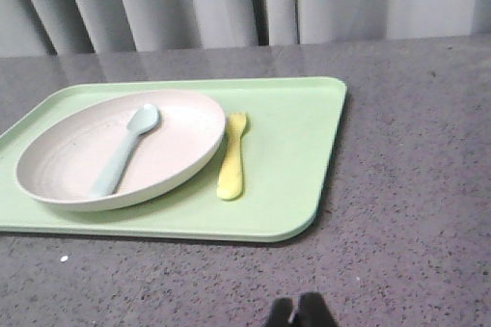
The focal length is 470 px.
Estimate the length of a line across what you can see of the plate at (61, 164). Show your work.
Real span ≈ 19.1 cm
Edges: (17, 181), (224, 122)
Apparent span = √((224 − 17)² + (181 − 122)²) = 215 px
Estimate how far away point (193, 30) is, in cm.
73.4
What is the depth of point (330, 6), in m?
0.642
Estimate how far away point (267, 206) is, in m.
0.392
